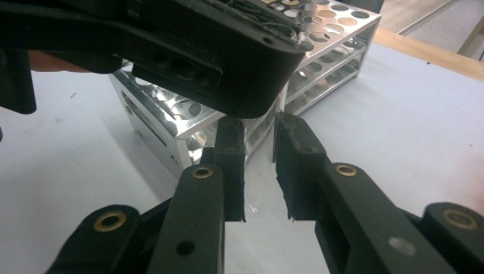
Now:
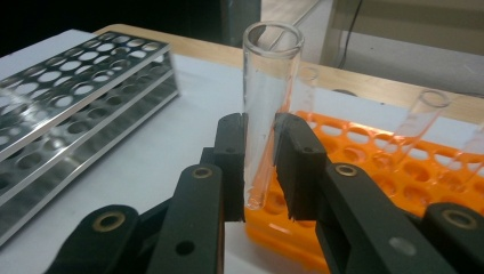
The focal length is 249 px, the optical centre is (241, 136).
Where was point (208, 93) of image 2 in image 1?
[388, 80]
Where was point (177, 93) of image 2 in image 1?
[356, 73]
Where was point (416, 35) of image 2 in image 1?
out of view
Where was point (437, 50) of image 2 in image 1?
out of view
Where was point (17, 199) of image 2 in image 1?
hidden
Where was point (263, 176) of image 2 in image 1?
moved
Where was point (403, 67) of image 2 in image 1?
out of view
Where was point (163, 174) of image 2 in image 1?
[353, 160]
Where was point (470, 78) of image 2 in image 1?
out of view
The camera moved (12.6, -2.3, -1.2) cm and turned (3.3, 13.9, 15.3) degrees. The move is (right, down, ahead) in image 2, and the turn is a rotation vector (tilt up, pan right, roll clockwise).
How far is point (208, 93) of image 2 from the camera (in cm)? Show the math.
Same point in image 1: (388, 80)
Lens distortion: small
Without the rotation = (388, 80) rotated by (-3.3, -13.9, -15.3) degrees = (299, 74)
Disparity in x = 299 − 208 = 91 px
Pixels from centre = 299 − 241 = 58 px
Depth = (focal length × move right − pixels from centre × move ahead) / disparity = (249 × 12.6 − 58 × (-1.2)) / 91 = (3137.4 − (-69.6)) / 91 = 3207 / 91 = 35.2 cm
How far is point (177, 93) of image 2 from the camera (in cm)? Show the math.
Same point in image 1: (356, 73)
Lens distortion: small
Without the rotation = (356, 73) rotated by (-3.3, -13.9, -15.3) degrees = (272, 74)
Disparity in x = 272 − 177 = 95 px
Pixels from centre = 272 − 241 = 31 px
Depth = (focal length × move right − pixels from centre × move ahead) / disparity = (249 × 12.6 − 31 × (-1.2)) / 95 = (3137.4 − (-37.2)) / 95 = 3174.6 / 95 = 33.4 cm
